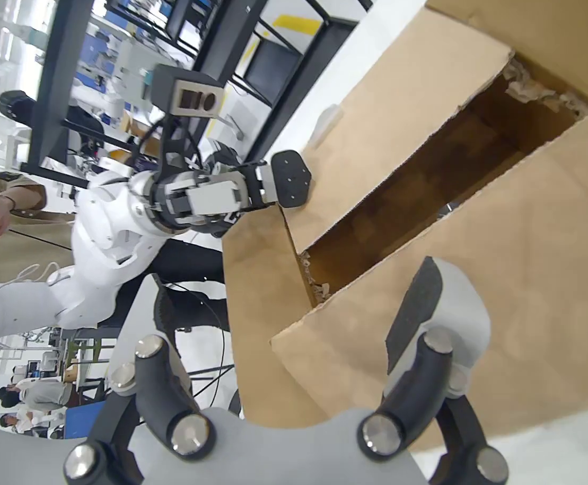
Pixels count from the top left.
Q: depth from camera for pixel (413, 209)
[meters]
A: approx. 0.37 meters
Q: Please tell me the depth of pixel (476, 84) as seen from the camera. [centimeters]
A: approx. 17 centimeters
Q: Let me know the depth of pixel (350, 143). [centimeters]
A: approx. 25 centimeters
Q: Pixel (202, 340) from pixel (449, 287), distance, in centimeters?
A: approx. 196 centimeters
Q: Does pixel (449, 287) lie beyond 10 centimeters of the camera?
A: no
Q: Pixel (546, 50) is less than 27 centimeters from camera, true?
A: yes
